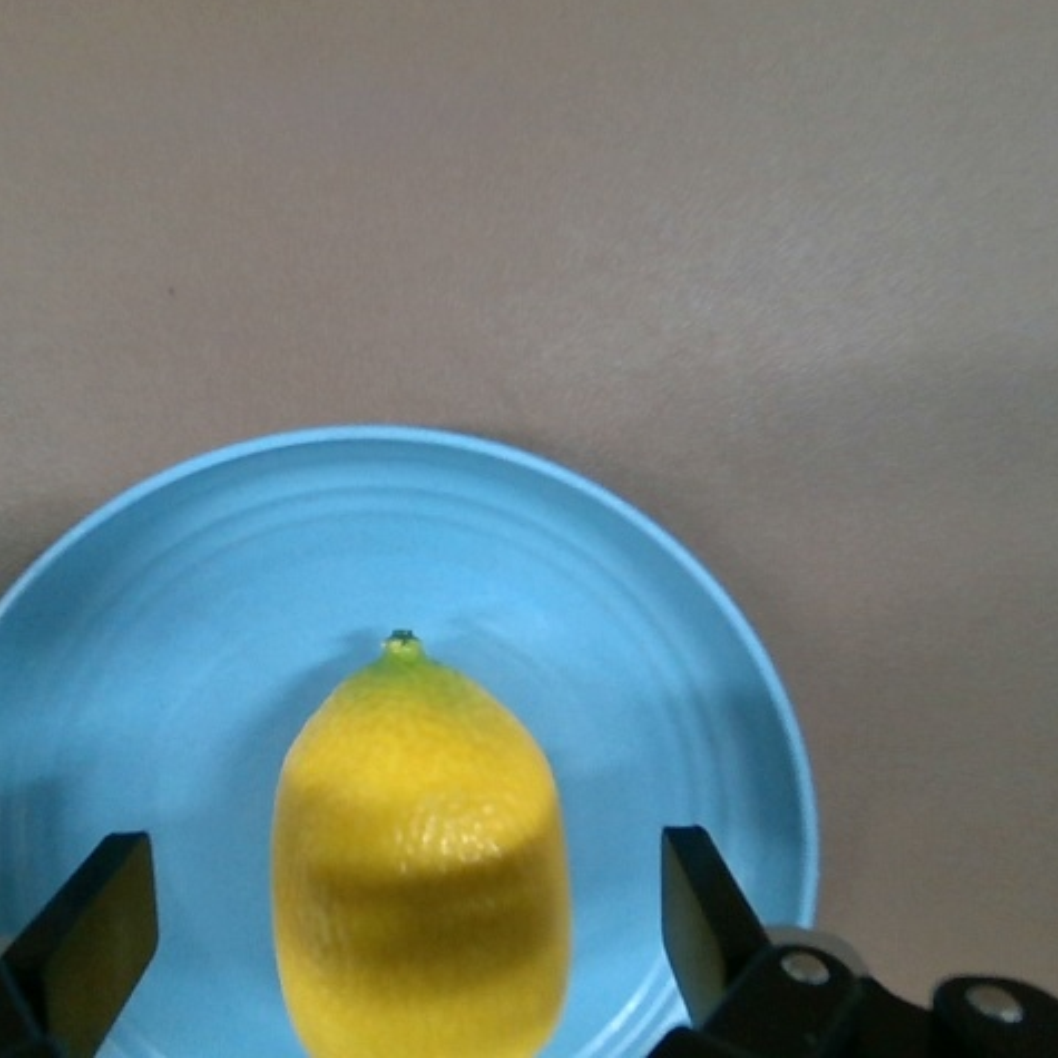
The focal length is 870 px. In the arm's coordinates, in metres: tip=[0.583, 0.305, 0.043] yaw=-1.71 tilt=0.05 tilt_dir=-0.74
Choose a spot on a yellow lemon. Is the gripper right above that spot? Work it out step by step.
Yellow lemon: pixel (417, 849)
Where the gripper would land: (409, 840)
Gap right in the picture ≈ 0.002 m
Gap up in the picture ≈ 0.006 m
Picture right, in the arm's axes = (cos(yaw), sin(yaw)) = (cos(-1.71), sin(-1.71)) = (-0.139, -0.990)
Picture up, in the arm's axes = (-sin(yaw), cos(yaw)) = (0.990, -0.139)
Move = gap right * picture right + gap up * picture up = 0.002 * (-0.139, -0.990) + 0.006 * (0.990, -0.139) = (0.006, -0.003) m
Target = tip + move = (0.583, 0.305) + (0.006, -0.003) = (0.589, 0.302) m
Distance to move = sqrt(0.006^2 + (-0.003)^2) = 0.007 m
Lined up (within 0.02 m)? 0.007 < 0.02, so yes
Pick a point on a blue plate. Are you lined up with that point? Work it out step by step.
Blue plate: pixel (83, 680)
Where the gripper would land: (409, 840)
Gap right in the picture ≈ -0.070 m
Gap up in the picture ≈ 0.026 m
Picture right, in the arm's axes = (cos(yaw), sin(yaw)) = (cos(-1.71), sin(-1.71)) = (-0.139, -0.990)
Picture up, in the arm's axes = (-sin(yaw), cos(yaw)) = (0.990, -0.139)
Move = gap right * picture right + gap up * picture up = -0.070 * (-0.139, -0.990) + 0.026 * (0.990, -0.139) = (0.035, 0.066) m
Target = tip + move = (0.583, 0.305) + (0.035, 0.066) = (0.618, 0.371) m
Distance to move = sqrt(0.035^2 + 0.066^2) = 0.075 m
Lined up (within 0.02 m)? 0.075 >= 0.02, so no
